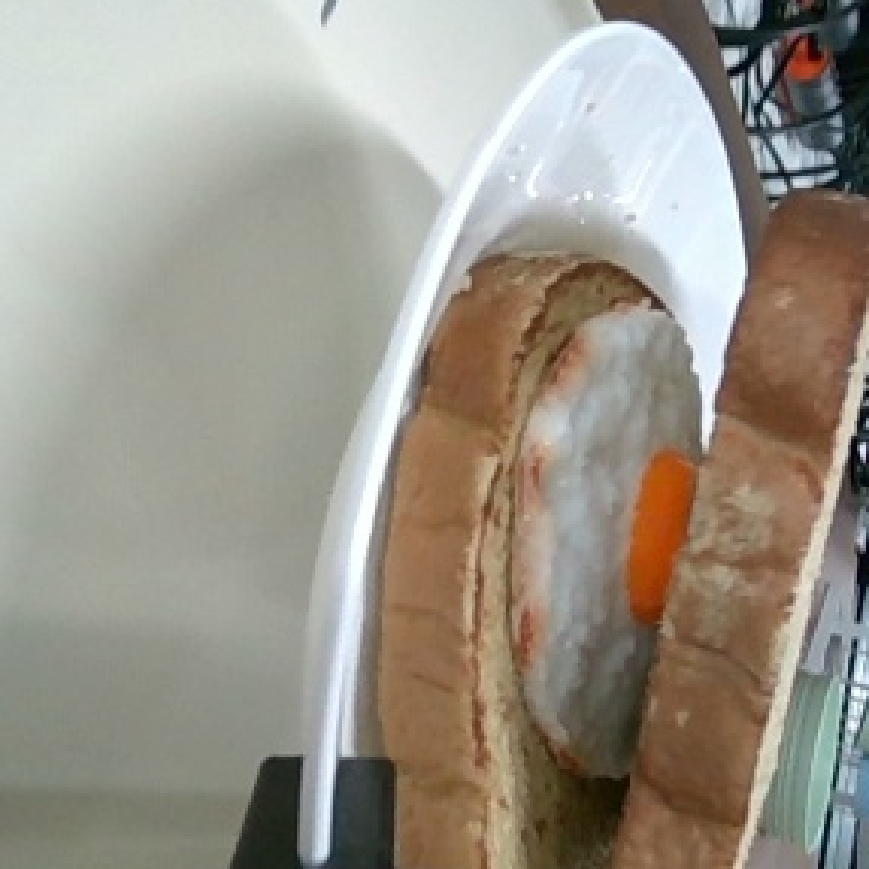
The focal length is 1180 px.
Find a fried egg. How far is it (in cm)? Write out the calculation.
Pixel: (585, 552)
Edge pixels: (545, 736), (642, 305)
Size in the image = sqrt((642 - 545)^2 + (736 - 305)^2) = 442 px
True size: about 8.0 cm
Depth = focal length * true size / size in the image = 1180 * 8.0 / 442 = 21.4 cm
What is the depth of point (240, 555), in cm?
24.1
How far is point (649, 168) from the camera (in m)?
0.241
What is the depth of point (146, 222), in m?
0.207
